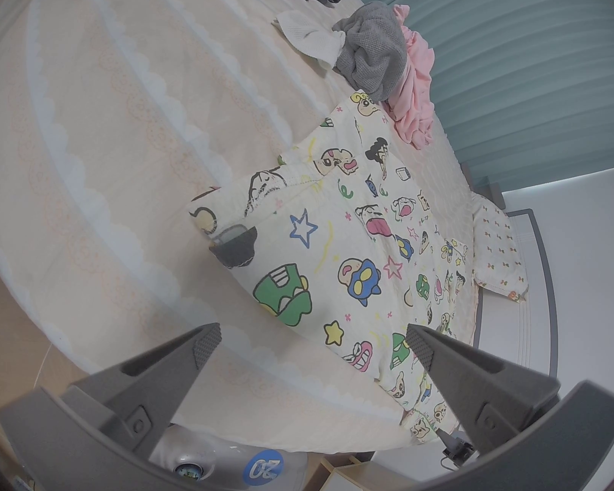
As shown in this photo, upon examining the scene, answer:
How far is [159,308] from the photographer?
0.10 meters

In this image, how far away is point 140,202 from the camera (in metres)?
0.09

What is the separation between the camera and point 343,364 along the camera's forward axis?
0.18m

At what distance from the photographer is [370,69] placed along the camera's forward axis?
215 mm

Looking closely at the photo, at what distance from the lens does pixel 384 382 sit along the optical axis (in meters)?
0.20

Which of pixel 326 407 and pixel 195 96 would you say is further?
pixel 326 407

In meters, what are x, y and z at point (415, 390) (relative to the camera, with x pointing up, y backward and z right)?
(-0.242, -0.256, 0.176)

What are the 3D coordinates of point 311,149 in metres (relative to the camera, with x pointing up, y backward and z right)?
(0.089, -0.170, 0.004)

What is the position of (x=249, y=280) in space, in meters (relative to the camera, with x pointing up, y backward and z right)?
(-0.022, -0.119, -0.036)

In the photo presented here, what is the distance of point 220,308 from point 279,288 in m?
0.04

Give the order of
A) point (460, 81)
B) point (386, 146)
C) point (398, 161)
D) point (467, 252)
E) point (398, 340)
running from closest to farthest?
point (398, 340), point (386, 146), point (398, 161), point (467, 252), point (460, 81)

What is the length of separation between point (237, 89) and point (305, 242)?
14.7 cm

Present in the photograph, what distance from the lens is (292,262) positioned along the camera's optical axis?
0.446 feet

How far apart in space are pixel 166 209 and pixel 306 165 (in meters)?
0.11

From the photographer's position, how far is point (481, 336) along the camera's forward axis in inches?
30.66

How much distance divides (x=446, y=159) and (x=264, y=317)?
3.084 feet

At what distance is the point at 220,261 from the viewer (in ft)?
0.39

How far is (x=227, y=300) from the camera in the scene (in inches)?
4.71

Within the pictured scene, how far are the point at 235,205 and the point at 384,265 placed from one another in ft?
0.53

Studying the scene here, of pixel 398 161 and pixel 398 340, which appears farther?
pixel 398 161

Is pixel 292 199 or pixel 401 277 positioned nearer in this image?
pixel 292 199

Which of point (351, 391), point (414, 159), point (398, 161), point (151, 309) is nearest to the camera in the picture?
point (151, 309)

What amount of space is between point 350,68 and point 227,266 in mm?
324
